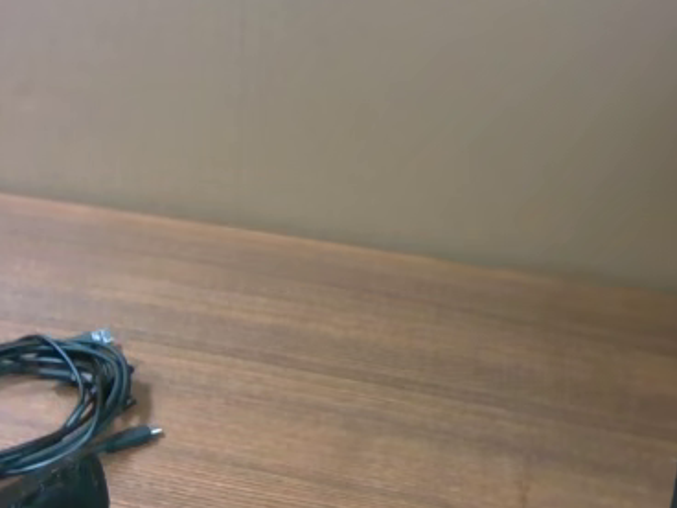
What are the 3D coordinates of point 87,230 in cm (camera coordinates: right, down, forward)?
(-25.0, -2.3, 62.6)

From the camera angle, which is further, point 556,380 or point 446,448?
point 556,380

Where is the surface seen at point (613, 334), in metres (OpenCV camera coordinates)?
(0.246, 0.072, 0.510)

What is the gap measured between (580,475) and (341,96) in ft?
1.335

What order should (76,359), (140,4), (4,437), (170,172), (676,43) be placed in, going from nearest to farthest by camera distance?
1. (4,437)
2. (76,359)
3. (676,43)
4. (140,4)
5. (170,172)

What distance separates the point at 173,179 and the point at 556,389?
1.487ft

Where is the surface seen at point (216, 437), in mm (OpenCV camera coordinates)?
(-73, 111, 368)

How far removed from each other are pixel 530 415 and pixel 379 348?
4.93 inches

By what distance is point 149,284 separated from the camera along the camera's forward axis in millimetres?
536

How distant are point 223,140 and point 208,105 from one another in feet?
0.123

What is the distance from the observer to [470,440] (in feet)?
1.233

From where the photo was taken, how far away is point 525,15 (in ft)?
1.739

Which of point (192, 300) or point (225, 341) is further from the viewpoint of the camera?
point (192, 300)

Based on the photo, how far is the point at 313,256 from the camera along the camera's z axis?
610 mm

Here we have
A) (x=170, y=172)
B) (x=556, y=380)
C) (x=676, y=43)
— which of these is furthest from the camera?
(x=170, y=172)

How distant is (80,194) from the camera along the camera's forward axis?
0.700 metres

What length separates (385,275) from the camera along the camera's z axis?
1.908 feet

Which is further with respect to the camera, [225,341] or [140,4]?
[140,4]

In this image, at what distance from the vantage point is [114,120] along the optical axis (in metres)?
0.654

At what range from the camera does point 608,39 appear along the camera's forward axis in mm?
523

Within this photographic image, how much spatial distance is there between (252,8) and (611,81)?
1.132ft

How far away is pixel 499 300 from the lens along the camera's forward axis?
55.0 cm

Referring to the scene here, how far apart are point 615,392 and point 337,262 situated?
286 mm
